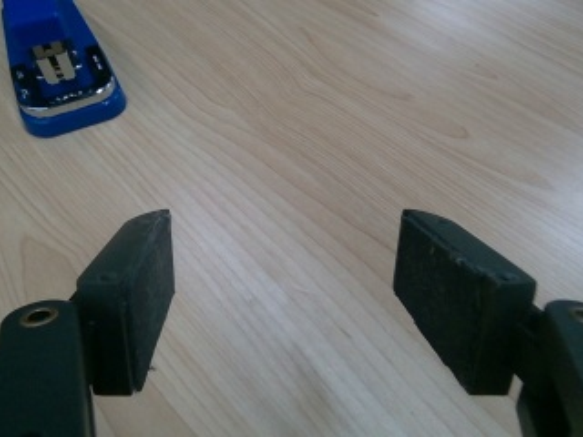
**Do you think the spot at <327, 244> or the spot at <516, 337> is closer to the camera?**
The spot at <516, 337>

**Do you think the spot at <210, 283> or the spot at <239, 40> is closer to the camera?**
The spot at <210, 283>

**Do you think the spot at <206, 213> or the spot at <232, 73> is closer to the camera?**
The spot at <206, 213>

